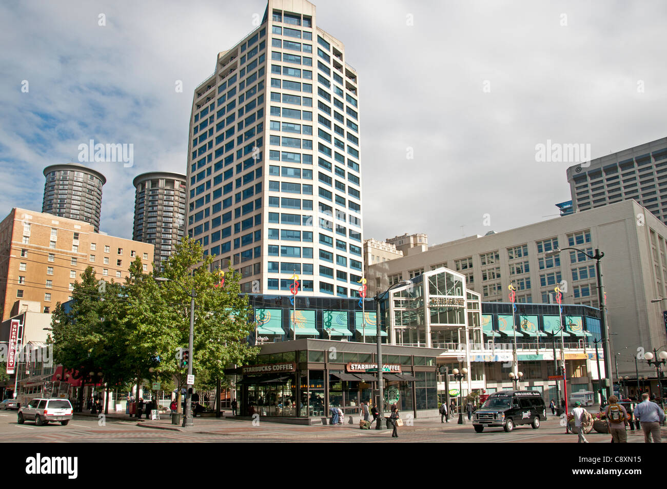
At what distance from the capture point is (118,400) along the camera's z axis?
201 ft

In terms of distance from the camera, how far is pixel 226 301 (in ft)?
133

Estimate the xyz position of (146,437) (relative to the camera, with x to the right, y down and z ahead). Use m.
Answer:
(-8.59, 8.89, 23.11)

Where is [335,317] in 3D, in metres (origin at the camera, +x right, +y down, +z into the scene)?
(0.31, 9.96, 68.25)

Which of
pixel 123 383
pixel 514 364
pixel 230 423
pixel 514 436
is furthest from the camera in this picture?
pixel 514 364

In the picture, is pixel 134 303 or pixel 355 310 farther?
pixel 355 310

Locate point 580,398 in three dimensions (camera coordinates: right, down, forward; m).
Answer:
(28.17, 17.61, 57.34)

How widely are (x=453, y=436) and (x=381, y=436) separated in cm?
409

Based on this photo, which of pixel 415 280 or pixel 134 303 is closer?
pixel 134 303

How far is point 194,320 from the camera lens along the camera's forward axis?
1473 inches

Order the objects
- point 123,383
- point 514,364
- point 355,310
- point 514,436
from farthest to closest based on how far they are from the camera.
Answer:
1. point 355,310
2. point 514,364
3. point 123,383
4. point 514,436

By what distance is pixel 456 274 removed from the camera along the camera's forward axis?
67.1 meters

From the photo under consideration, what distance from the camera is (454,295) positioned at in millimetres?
66375

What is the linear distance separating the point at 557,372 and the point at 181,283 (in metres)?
36.8

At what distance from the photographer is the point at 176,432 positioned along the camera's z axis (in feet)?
93.4

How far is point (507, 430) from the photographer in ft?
89.5

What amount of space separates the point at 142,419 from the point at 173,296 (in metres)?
11.4

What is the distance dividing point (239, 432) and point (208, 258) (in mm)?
17685

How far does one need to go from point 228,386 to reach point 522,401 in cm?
3147

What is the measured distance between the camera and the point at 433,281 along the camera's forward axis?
6581 centimetres

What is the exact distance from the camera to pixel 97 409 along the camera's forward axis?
1982 inches

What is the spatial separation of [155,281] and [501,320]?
54808mm

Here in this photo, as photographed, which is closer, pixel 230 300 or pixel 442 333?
pixel 230 300
